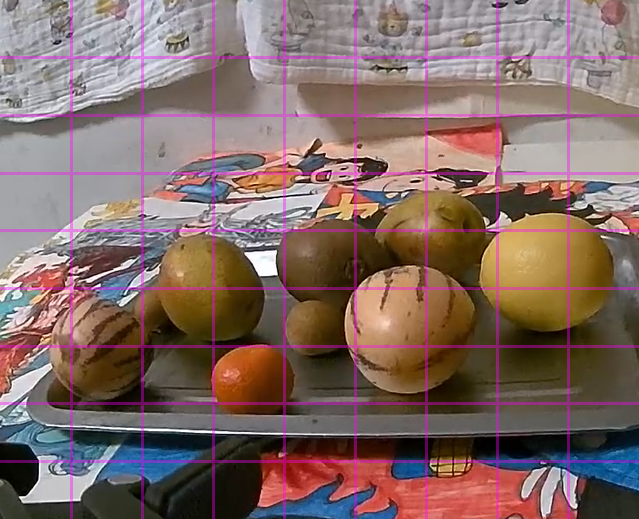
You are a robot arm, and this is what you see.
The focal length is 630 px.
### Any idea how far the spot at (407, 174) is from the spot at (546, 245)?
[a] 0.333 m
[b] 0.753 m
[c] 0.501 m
a

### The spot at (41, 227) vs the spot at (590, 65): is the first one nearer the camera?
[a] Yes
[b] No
b

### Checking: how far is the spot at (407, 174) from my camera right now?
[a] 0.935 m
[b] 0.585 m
b

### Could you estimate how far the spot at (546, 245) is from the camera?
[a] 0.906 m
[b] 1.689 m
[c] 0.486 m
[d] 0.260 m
d

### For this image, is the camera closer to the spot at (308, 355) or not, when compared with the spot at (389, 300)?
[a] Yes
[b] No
b

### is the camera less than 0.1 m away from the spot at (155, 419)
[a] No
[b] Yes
a

